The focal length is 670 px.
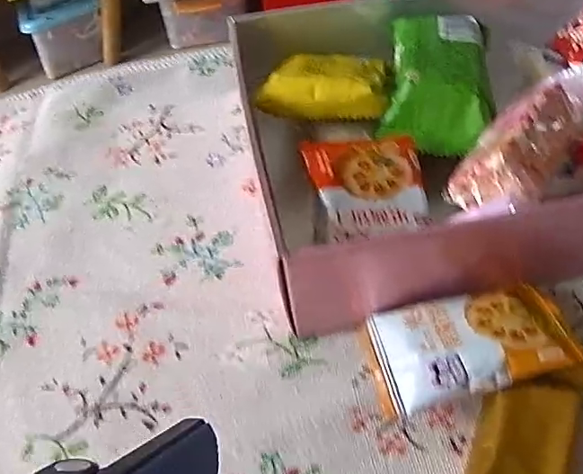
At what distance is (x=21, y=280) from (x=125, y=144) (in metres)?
0.105

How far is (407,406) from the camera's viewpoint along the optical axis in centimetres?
21.5

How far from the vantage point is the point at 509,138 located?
25.4 centimetres

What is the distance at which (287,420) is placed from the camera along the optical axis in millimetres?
231

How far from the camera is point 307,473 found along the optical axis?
215mm

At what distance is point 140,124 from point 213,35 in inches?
31.99

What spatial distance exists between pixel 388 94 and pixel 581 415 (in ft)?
0.565

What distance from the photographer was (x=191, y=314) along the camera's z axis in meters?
0.274

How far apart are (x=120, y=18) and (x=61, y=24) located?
0.114 meters

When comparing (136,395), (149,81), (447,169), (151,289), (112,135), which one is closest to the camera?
(136,395)

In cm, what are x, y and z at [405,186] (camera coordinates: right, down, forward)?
(4.6, -2.1, 27.1)

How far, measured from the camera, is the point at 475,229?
9.12 inches

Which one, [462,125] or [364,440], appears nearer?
[364,440]

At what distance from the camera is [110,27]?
3.641 feet

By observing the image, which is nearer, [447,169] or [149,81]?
[447,169]

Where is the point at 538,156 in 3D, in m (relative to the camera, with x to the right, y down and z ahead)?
(0.098, -0.033, 0.254)

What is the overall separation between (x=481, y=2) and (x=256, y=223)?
20.2 centimetres

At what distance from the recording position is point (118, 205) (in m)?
0.330

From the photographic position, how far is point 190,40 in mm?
1146

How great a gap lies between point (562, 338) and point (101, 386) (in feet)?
0.578

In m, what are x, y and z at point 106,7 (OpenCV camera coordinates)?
(-0.332, -0.390, 1.083)

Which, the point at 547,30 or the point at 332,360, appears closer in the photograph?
the point at 332,360

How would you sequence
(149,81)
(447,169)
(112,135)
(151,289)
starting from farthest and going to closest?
(149,81)
(112,135)
(447,169)
(151,289)
